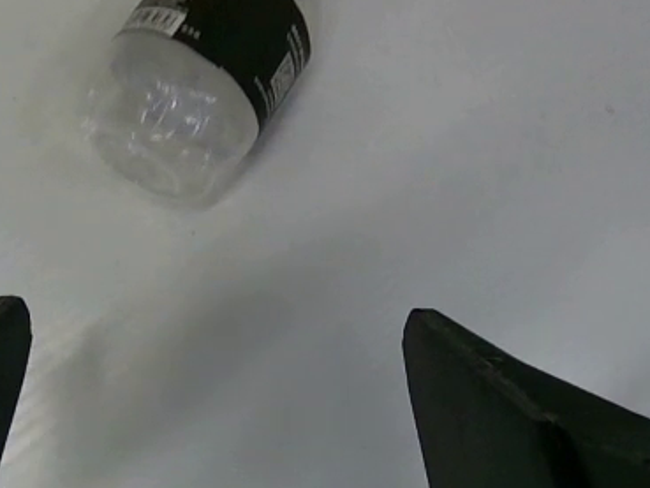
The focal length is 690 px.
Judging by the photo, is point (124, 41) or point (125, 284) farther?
point (125, 284)

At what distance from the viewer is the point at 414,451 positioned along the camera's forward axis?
27.4 cm

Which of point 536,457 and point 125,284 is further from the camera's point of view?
point 125,284

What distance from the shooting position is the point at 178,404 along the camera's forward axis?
0.254 m

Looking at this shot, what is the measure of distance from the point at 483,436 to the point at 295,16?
0.181 meters

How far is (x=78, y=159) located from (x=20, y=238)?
0.124 ft

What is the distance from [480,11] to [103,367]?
22.4 centimetres

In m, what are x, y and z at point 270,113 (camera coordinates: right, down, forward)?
(-0.020, -0.047, 0.249)

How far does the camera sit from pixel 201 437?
0.834 ft

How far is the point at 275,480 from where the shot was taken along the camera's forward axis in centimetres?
25.8

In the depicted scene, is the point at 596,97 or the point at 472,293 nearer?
the point at 472,293

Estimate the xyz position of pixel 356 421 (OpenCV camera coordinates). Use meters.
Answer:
(0.012, 0.069, 0.270)

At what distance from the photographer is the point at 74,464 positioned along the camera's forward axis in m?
0.240

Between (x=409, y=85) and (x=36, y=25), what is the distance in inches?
6.20

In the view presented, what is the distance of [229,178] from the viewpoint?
276 millimetres

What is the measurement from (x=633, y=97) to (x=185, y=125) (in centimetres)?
21.7

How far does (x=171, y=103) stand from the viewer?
219 millimetres

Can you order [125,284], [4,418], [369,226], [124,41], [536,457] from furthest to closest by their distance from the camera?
[369,226]
[125,284]
[124,41]
[4,418]
[536,457]

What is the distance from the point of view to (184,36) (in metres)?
0.219

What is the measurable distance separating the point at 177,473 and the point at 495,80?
0.699 ft

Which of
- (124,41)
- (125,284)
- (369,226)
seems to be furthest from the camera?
(369,226)

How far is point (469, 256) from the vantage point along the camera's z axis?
0.296 m

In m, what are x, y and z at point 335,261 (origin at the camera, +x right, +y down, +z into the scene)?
(0.004, 0.007, 0.280)
